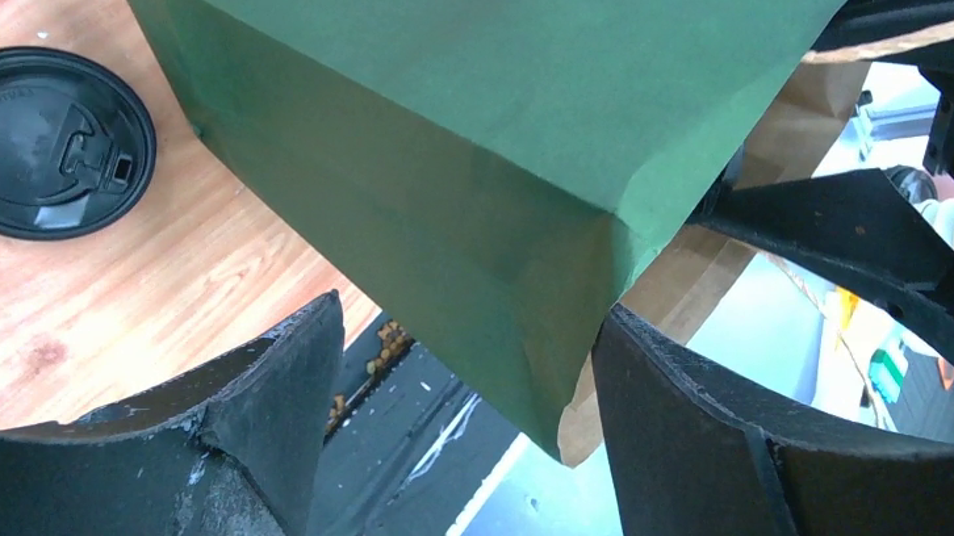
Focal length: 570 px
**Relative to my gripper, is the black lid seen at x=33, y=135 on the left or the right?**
Left

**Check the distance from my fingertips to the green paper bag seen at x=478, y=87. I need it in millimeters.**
About 55 millimeters

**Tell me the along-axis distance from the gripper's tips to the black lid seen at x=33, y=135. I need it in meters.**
About 0.126 meters

